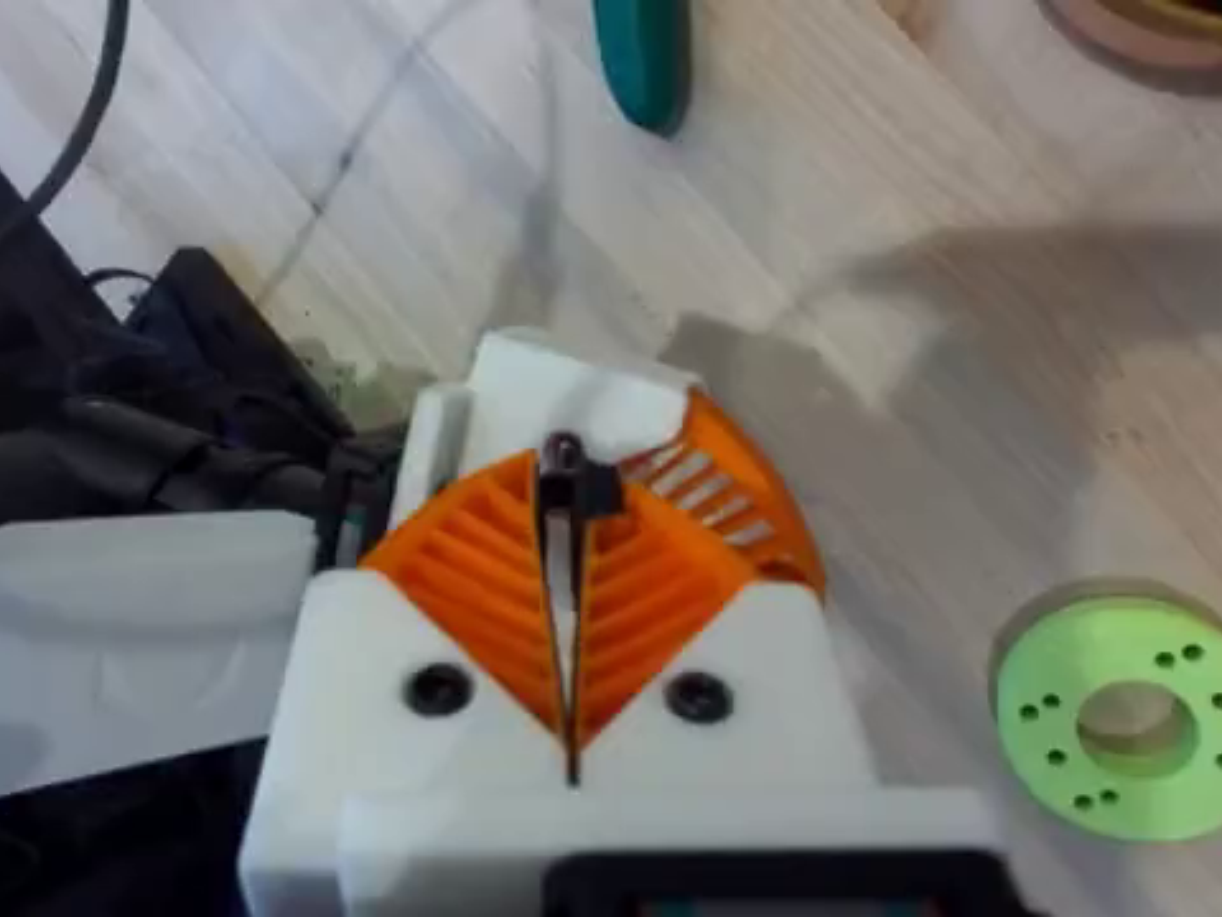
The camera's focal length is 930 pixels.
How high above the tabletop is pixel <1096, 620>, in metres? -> 0.016m.
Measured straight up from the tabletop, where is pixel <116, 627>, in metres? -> 0.239m.
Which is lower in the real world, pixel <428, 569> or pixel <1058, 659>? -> Pixel <1058, 659>.
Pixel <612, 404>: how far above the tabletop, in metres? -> 0.175m.
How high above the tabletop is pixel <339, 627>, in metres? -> 0.288m.
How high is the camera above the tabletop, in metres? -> 0.381m.
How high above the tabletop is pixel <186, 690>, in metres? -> 0.227m.
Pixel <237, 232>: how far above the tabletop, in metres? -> 0.000m.
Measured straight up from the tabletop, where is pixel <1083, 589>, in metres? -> 0.000m.
